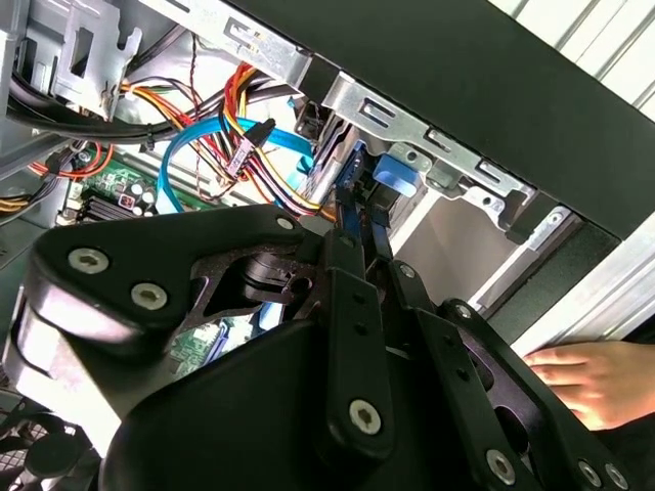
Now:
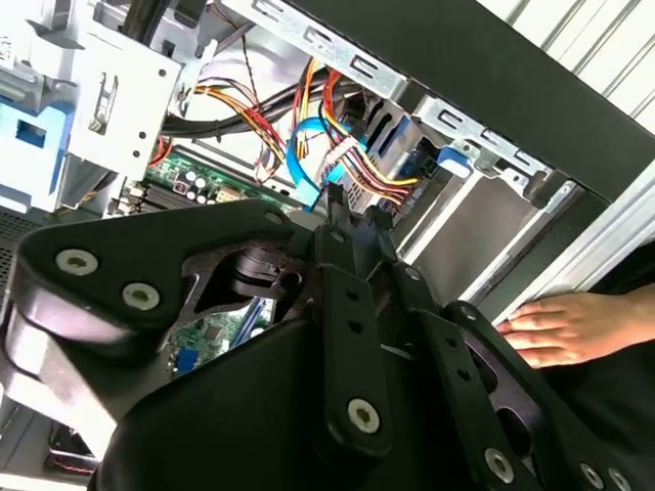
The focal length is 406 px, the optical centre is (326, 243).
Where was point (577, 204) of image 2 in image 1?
[572, 239]
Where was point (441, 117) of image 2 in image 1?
[364, 109]
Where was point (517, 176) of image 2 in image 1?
[488, 198]
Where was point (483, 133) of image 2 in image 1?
[427, 134]
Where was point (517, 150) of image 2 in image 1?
[479, 161]
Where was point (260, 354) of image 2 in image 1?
on the gripper
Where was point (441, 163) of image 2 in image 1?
[377, 176]
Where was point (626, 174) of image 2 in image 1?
[644, 199]
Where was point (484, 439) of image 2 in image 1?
on the gripper
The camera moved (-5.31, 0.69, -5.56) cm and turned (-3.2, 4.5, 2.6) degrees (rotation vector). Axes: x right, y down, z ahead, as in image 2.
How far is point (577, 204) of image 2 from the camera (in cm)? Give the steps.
In image 1: (572, 239)
Lens distortion: small
Corrected for the turn = (572, 239) rotated by (3.2, -4.5, -2.6) degrees = (530, 207)
Parallax in x = 530 - 577 = -47 px
Pixels from centre = 530 - 326 = 204 px
Depth = (focal length · move right - pixels from centre · move ahead) / parallax = (406 · (-5.31) - 204 · (-5.56)) / (-47) = (-2155.86 - (-1134.24)) / (-47) = -1021.62 / (-47) = 21.7 cm
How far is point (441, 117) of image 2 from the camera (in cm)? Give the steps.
In image 1: (364, 109)
Lens distortion: small
Corrected for the turn = (364, 109) rotated by (3.2, -4.5, -2.6) degrees = (326, 83)
Parallax in x = 326 - 441 = -115 px
Pixels from centre = 326 - 326 = 0 px
Depth = (focal length · move right - pixels from centre · move ahead) / parallax = (406 · (-5.31) - 0 · (-5.56)) / (-115) = (-2155.86 - 0) / (-115) = -2155.86 / (-115) = 18.7 cm
